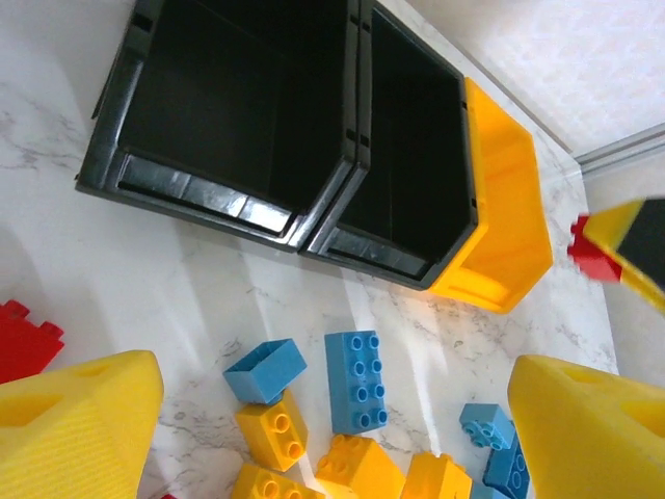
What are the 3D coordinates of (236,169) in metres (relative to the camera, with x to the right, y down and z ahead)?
(-0.062, -0.051, 0.264)

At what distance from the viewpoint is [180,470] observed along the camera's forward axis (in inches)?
7.94

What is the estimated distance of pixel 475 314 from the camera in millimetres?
405

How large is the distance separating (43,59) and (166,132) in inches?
2.66

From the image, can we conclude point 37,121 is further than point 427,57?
No

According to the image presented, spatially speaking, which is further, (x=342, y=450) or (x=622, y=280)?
(x=622, y=280)

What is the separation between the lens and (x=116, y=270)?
20.7 centimetres

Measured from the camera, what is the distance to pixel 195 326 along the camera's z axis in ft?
0.74

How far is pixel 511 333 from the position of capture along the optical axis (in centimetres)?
44.0

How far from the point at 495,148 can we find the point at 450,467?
0.30m

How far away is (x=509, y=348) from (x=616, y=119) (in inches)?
19.82

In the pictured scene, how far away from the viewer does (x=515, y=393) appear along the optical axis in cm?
9.2

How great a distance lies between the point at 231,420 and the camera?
22.4 centimetres

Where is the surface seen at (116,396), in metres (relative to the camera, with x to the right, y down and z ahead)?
(-0.041, 0.029, 0.077)

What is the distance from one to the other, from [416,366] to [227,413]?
6.52 inches

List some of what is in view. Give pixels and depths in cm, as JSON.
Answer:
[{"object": "long blue lego", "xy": [355, 379], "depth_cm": 26.4}]

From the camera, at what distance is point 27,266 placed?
18.3 cm

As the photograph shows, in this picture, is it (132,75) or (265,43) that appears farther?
(265,43)
